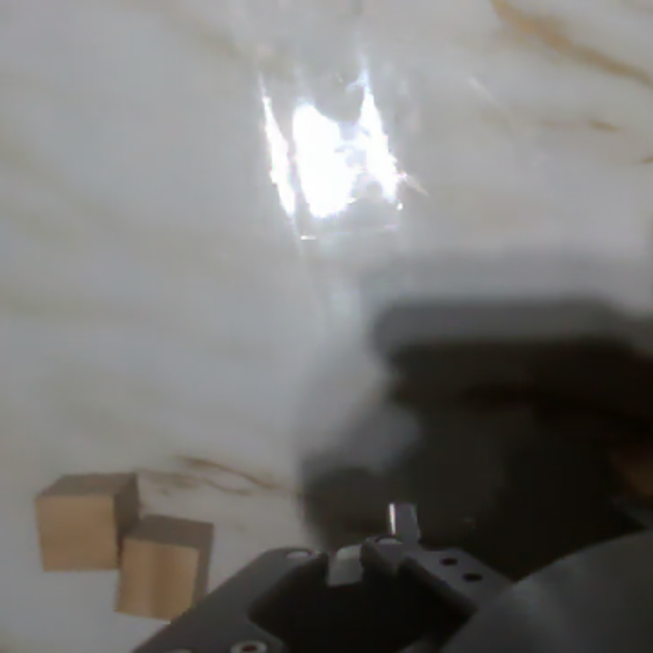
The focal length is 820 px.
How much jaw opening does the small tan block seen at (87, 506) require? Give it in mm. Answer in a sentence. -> To fit around the small tan block seen at (87, 506), the fingers should spread 36 mm.
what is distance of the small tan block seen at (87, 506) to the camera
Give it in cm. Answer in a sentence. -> The small tan block seen at (87, 506) appears at a camera distance of 31.0 cm.
